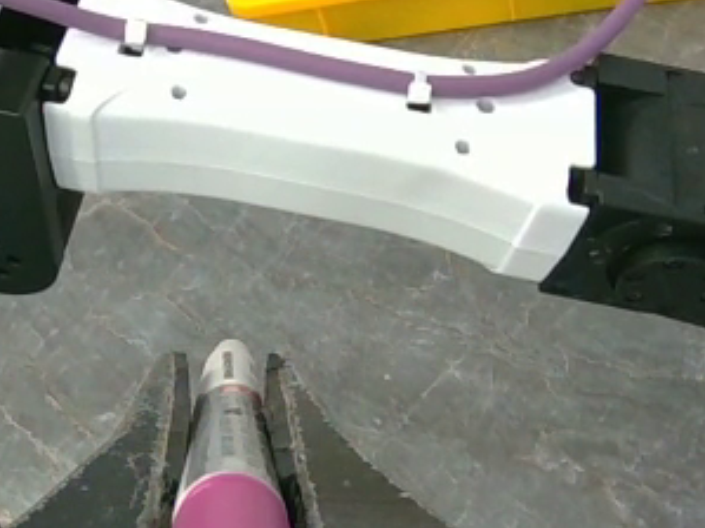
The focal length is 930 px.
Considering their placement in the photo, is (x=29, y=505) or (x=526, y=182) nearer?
(x=526, y=182)

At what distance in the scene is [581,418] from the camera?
1.550 feet

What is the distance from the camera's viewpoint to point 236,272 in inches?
22.37

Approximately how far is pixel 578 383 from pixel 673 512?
7.6cm

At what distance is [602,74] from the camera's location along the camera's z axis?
0.32 metres

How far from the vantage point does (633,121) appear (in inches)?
12.42

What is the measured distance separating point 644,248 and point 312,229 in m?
0.29

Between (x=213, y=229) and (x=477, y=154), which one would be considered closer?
(x=477, y=154)

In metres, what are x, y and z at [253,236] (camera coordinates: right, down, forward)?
(-0.063, -0.017, 0.581)

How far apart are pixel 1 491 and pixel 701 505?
0.37 meters

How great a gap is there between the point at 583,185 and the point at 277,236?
0.30 metres

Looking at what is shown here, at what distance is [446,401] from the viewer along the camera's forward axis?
1.615 ft

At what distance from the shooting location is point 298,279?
555 mm

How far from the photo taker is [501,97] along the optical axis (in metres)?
0.31

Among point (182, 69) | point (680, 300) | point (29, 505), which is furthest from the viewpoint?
point (29, 505)

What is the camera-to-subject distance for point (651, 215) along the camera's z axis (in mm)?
296

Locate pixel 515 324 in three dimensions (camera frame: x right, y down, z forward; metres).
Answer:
(0.086, 0.032, 0.509)

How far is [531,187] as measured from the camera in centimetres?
29.6

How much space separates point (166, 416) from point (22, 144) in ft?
0.64

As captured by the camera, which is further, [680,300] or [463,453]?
[463,453]

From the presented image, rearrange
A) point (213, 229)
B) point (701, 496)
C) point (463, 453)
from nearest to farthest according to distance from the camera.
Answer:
point (701, 496) < point (463, 453) < point (213, 229)

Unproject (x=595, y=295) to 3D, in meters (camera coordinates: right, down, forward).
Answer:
(0.084, 0.011, 0.333)

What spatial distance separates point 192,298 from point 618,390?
251 millimetres
